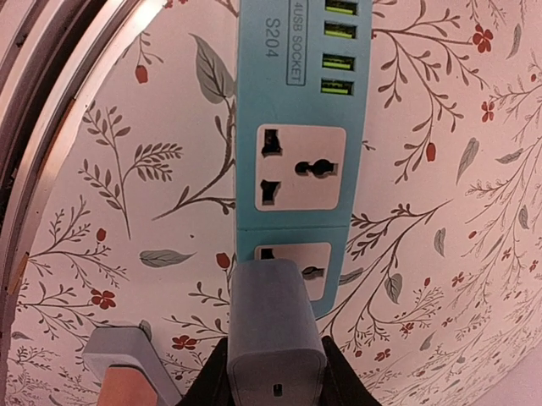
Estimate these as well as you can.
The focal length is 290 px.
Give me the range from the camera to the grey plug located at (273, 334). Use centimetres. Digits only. 7.0
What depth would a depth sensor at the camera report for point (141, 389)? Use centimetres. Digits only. 13.8
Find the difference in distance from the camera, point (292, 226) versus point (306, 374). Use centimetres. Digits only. 4.8
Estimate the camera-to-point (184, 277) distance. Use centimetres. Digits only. 15.6
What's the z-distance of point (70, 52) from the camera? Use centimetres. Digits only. 11.2
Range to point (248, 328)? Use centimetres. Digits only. 7.4
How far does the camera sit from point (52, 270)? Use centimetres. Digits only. 14.2
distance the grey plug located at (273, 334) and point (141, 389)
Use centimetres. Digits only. 13.2
